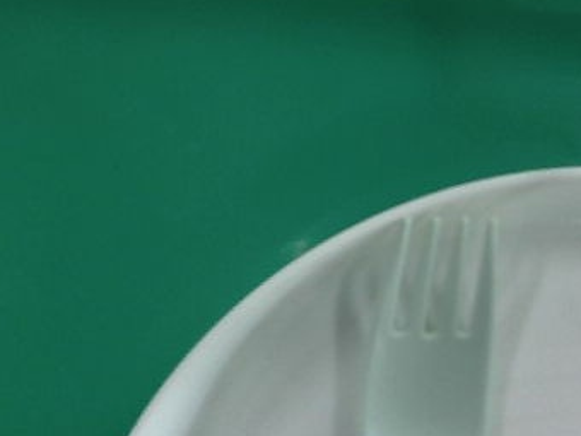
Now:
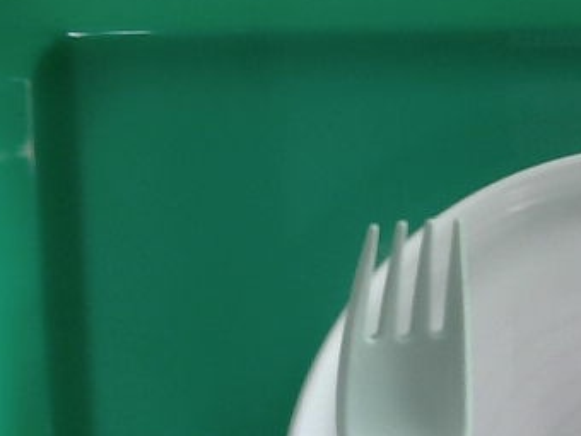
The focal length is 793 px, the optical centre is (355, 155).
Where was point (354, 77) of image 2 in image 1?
[264, 35]
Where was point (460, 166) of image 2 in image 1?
[395, 168]
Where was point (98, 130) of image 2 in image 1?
out of view
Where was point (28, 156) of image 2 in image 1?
out of view
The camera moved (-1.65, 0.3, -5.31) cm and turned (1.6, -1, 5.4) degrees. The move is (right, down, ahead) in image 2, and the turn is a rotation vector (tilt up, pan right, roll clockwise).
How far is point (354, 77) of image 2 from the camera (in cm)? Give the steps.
In image 1: (264, 35)
Lens distortion: small
Corrected for the turn = (264, 35) rotated by (-1.6, 1, -5.4) degrees = (269, 66)
Parallax in x = 269 - 354 = -85 px
Pixels from centre = 269 - 355 = -86 px
Depth = (focal length * move right - pixels from centre * move ahead) / parallax = (793 * (-1.65) - (-86) * (-5.31)) / (-85) = (-1308.45 - 456.66) / (-85) = -1765.11 / (-85) = 20.8 cm
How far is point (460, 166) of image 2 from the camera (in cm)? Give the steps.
In image 1: (395, 168)
Lens distortion: small
Corrected for the turn = (395, 168) rotated by (-1.6, 1, -5.4) degrees = (411, 186)
Parallax in x = 411 - 460 = -49 px
Pixels from centre = 411 - 355 = 56 px
Depth = (focal length * move right - pixels from centre * move ahead) / parallax = (793 * (-1.65) - 56 * (-5.31)) / (-49) = (-1308.45 - (-297.36)) / (-49) = -1011.09 / (-49) = 20.6 cm
